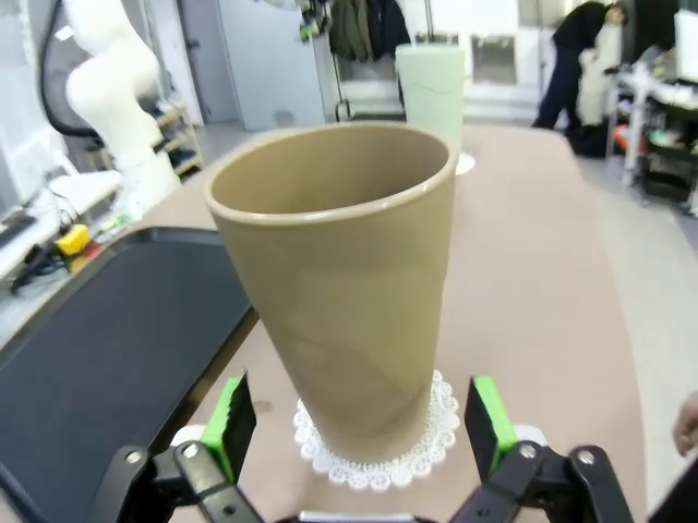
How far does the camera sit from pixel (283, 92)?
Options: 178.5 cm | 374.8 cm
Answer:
374.8 cm
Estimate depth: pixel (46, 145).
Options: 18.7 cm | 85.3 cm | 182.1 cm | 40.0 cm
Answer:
85.3 cm
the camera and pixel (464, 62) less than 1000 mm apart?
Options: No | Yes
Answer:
Yes
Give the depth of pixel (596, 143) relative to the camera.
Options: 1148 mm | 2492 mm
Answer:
2492 mm
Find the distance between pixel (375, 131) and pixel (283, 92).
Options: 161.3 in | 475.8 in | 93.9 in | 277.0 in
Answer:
161.3 in
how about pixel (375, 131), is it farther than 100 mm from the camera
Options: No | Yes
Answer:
Yes
